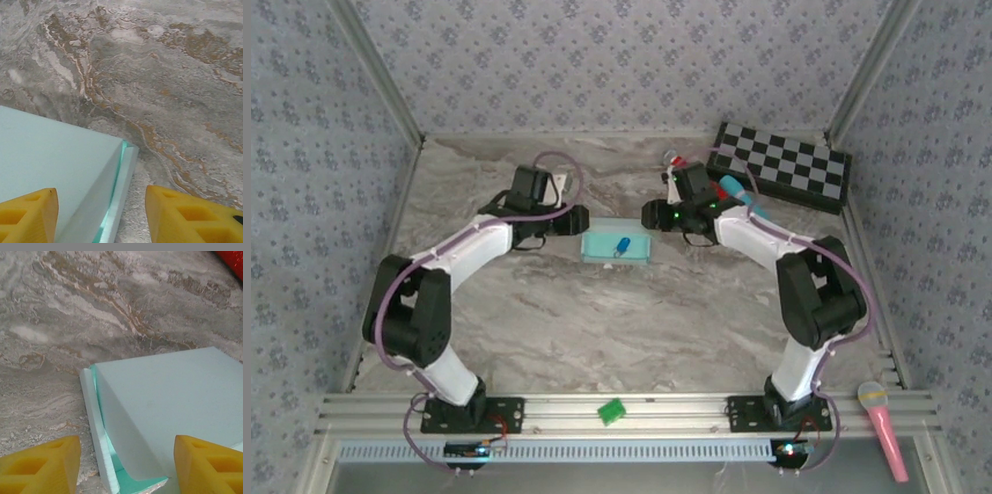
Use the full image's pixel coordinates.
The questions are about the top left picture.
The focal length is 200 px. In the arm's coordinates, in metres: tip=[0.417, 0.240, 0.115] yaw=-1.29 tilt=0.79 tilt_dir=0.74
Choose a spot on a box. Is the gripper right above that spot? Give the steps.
Box: at (28, 152)
Where the gripper would land: (144, 183)
Error right in the picture ≈ -0.073 m
Error up in the picture ≈ 0.026 m
Picture right, in the arm's axes = (cos(yaw), sin(yaw)) = (cos(-1.29), sin(-1.29)) = (0.277, -0.961)
Picture up, in the arm's axes = (-sin(yaw), cos(yaw)) = (0.961, 0.277)
Move = error right × picture right + error up × picture up = -0.073 × (0.277, -0.961) + 0.026 × (0.961, 0.277) = (0.005, 0.077) m
New position = tip + move = (0.417, 0.240) + (0.005, 0.077) = (0.422, 0.317) m
Distance to move = √(0.005² + 0.077²) = 0.077 m
Lined up (within 0.02 m)? 0.077 ≥ 0.02, so no
